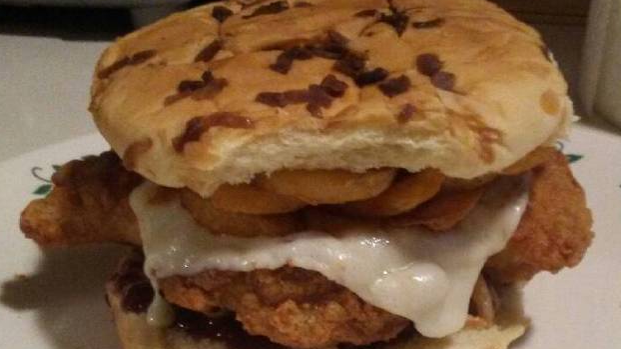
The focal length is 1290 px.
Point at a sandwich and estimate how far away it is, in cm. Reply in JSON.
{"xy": [324, 191], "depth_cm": 30.3}
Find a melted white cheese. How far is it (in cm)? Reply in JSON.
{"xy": [346, 258], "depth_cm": 31.2}
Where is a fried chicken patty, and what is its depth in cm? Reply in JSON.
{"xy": [305, 290], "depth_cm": 31.5}
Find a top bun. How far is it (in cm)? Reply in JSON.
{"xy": [329, 87], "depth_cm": 30.2}
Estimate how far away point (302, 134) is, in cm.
29.3
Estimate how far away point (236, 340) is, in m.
0.33
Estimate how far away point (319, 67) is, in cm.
31.4
